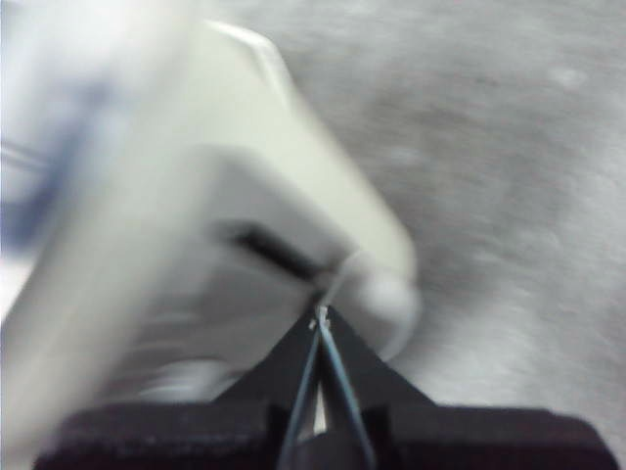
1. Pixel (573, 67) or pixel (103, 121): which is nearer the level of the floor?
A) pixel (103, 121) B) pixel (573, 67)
B)
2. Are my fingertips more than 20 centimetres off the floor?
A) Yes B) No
B)
